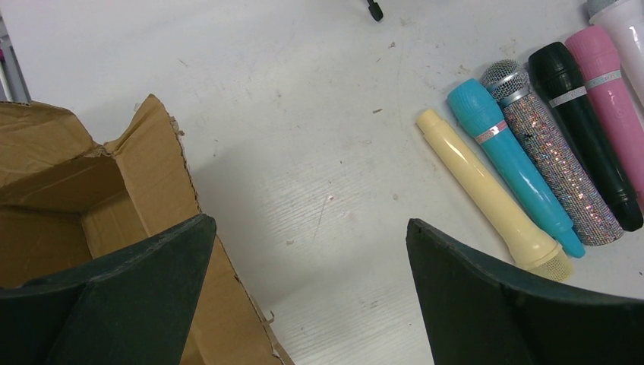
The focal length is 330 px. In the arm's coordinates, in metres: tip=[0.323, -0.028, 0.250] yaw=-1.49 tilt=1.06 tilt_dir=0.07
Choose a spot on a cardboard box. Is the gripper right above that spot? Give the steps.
Cardboard box: at (93, 195)
Spot straight below the gripper: (315, 236)
Error right in the image ≈ -0.241 m
Error up in the image ≈ 0.042 m
Image right, in the arm's axes = (cos(yaw), sin(yaw)) = (cos(-1.49), sin(-1.49)) = (0.081, -0.997)
Image up, in the arm's axes = (-sin(yaw), cos(yaw)) = (0.997, 0.081)
Move = error right × image right + error up × image up = -0.241 × (0.081, -0.997) + 0.042 × (0.997, 0.081) = (0.022, 0.244) m
New position = tip + move = (0.323, -0.028) + (0.022, 0.244) = (0.345, 0.216) m
Length of the move = √(0.022² + 0.244²) = 0.245 m
Lined up (within 0.02 m)? 0.245 ≥ 0.02, so no
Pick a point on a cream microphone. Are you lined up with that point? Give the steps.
Cream microphone: at (538, 254)
Spot straight below the gripper: (315, 236)
Error right in the image ≈ 0.234 m
Error up in the image ≈ -0.019 m
Image right, in the arm's axes = (cos(yaw), sin(yaw)) = (cos(-1.49), sin(-1.49)) = (0.081, -0.997)
Image up, in the arm's axes = (-sin(yaw), cos(yaw)) = (0.997, 0.081)
Move = error right × image right + error up × image up = 0.234 × (0.081, -0.997) + (-0.019) × (0.997, 0.081) = (0.000, -0.235) m
New position = tip + move = (0.323, -0.028) + (0.000, -0.235) = (0.323, -0.263) m
Length of the move = √(0.000² + (-0.235)²) = 0.235 m
Lined up (within 0.02 m)? 0.235 ≥ 0.02, so no
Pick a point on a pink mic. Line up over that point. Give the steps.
Pink mic: at (591, 47)
Spot straight below the gripper: (315, 236)
Error right in the image ≈ 0.325 m
Error up in the image ≈ 0.221 m
Image right, in the arm's axes = (cos(yaw), sin(yaw)) = (cos(-1.49), sin(-1.49)) = (0.081, -0.997)
Image up, in the arm's axes = (-sin(yaw), cos(yaw)) = (0.997, 0.081)
Move = error right × image right + error up × image up = 0.325 × (0.081, -0.997) + 0.221 × (0.997, 0.081) = (0.247, -0.306) m
New position = tip + move = (0.323, -0.028) + (0.247, -0.306) = (0.570, -0.334) m
Length of the move = √(0.247² + (-0.306)²) = 0.393 m
Lined up to begin with (within 0.02 m)? 0.393 ≥ 0.02, so no
